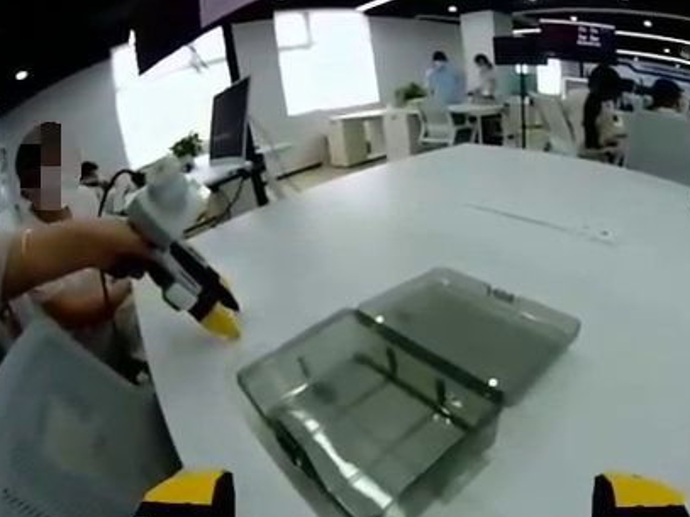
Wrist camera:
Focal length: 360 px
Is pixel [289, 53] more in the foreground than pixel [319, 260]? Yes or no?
No.

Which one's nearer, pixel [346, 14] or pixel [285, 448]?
pixel [285, 448]

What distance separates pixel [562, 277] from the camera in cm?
36.3

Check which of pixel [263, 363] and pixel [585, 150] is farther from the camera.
pixel [585, 150]

